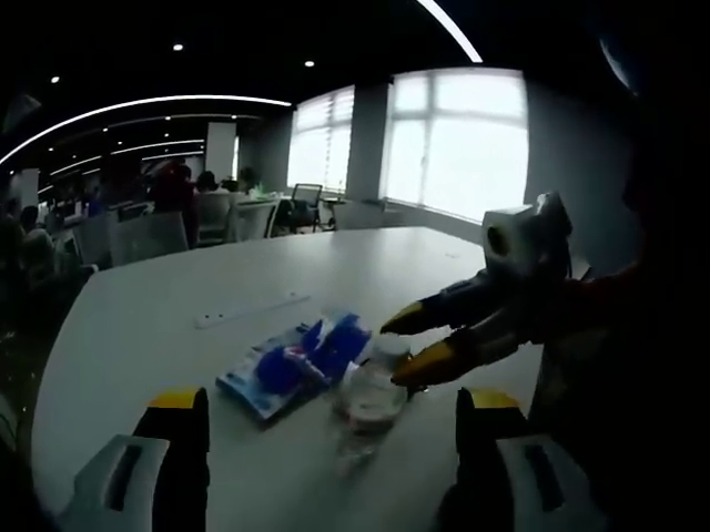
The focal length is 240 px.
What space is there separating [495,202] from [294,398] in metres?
2.288

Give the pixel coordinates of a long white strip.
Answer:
(251,310)

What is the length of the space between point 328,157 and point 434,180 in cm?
203.1

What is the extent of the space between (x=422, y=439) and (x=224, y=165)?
5.646 meters

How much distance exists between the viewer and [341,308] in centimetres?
55.4

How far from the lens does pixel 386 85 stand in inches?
88.52

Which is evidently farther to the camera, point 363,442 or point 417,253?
point 417,253

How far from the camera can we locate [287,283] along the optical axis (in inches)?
25.66

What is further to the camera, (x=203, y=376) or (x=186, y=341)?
(x=186, y=341)

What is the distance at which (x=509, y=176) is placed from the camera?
1608 mm

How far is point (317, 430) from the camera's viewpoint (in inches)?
10.74

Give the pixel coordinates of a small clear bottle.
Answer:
[372, 390]

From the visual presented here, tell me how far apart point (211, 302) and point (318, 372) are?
1.211 feet

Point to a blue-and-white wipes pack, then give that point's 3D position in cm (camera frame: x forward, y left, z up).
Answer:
(291,364), at (35.7, 9.0, -13.5)

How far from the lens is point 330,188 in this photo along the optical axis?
3.714 m

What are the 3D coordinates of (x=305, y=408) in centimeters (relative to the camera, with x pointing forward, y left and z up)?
(30.5, 6.1, -18.6)

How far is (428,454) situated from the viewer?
9.31 inches

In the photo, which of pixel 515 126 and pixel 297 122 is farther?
pixel 297 122

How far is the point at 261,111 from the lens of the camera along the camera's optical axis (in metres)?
4.020

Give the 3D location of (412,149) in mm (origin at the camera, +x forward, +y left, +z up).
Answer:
(2394, -766, 1552)
